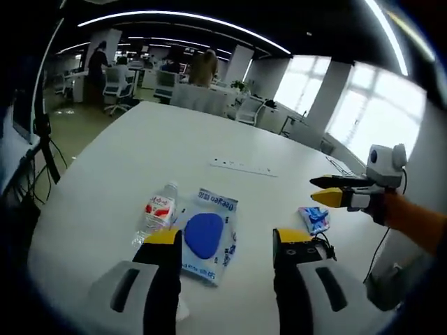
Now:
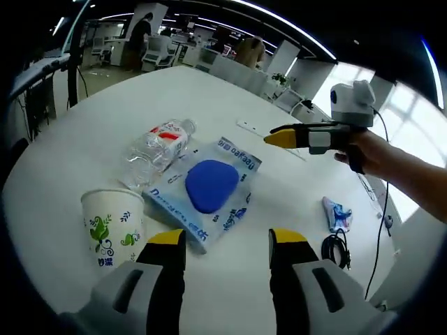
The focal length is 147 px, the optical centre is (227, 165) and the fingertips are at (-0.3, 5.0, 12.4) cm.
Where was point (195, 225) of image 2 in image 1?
[204, 270]
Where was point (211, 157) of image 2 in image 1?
[197, 211]
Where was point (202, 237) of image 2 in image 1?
[212, 277]
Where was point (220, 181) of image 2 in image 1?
[209, 229]
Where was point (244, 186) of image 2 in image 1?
[229, 227]
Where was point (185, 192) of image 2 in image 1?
[188, 248]
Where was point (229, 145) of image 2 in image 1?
[208, 194]
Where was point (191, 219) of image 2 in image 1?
[200, 267]
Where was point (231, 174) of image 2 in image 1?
[216, 220]
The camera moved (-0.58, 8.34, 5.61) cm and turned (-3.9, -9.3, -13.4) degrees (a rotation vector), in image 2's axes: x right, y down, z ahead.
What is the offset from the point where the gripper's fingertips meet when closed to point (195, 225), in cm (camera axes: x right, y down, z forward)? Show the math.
In image 1: (204, 270)
Lens distortion: too large to triangulate
Depth by eye ≈ 17.1 cm
Right of the camera ≈ -4.0 cm
Down from the camera ≈ 7.6 cm
Offset = (right, down, depth) - fingertips = (-4.0, 7.6, 17.1) - (-0.3, 5.0, 12.4) = (-3.7, 2.6, 4.7) cm
Between the fingers? no
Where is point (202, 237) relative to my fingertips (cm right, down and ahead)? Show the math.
In image 1: (212, 277)
Lens distortion: too large to triangulate
Depth by eye ≈ 15.9 cm
Right of the camera ≈ -3.0 cm
Down from the camera ≈ 8.6 cm
Offset = (right, down, depth) - fingertips = (-3.0, 8.6, 15.9) - (-0.3, 5.0, 12.4) = (-2.7, 3.6, 3.5) cm
Between the fingers? no
